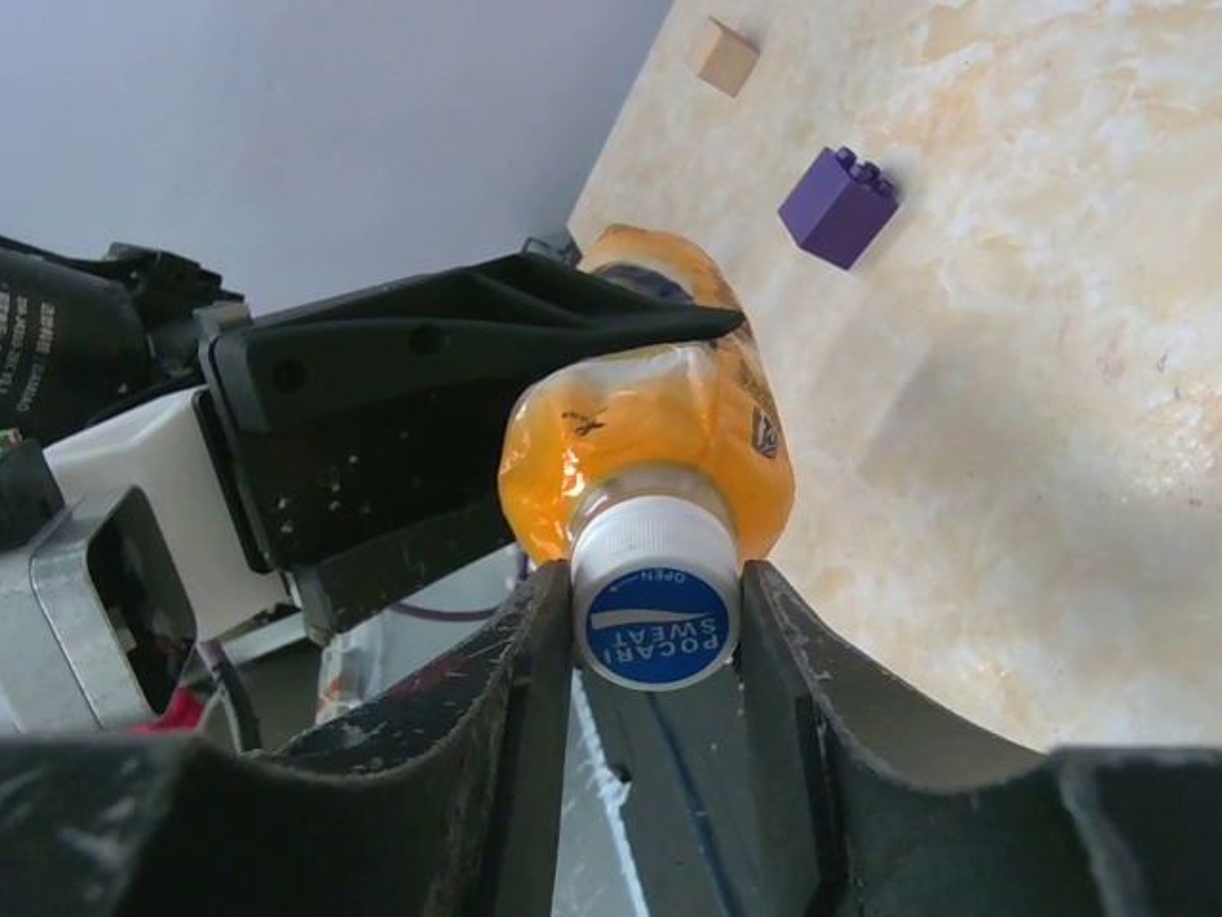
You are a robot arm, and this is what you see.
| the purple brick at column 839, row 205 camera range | 36.7 centimetres |
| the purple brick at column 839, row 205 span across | 4.3 centimetres |
